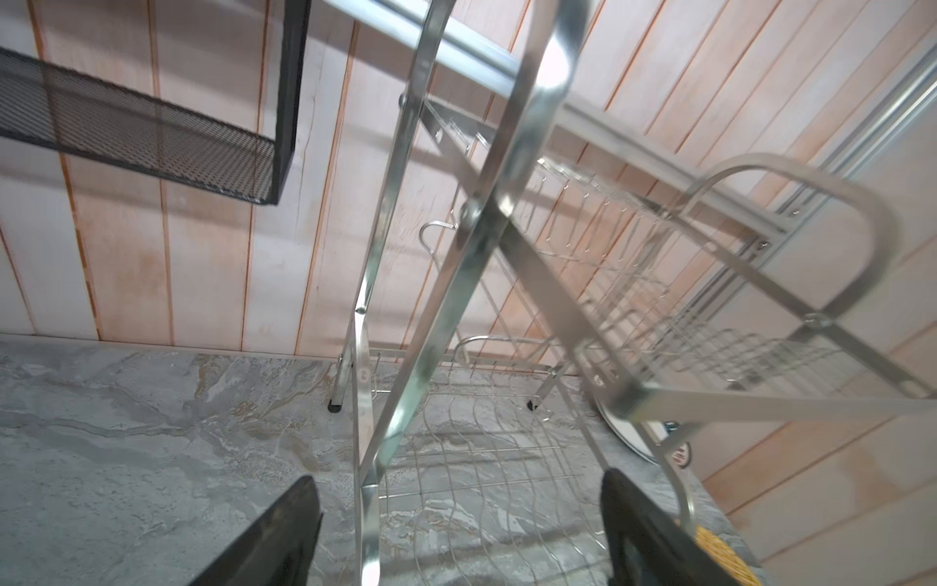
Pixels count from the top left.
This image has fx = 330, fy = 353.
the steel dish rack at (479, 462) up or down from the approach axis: down
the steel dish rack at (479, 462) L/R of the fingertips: right
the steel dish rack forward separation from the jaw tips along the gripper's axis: 0.223 m
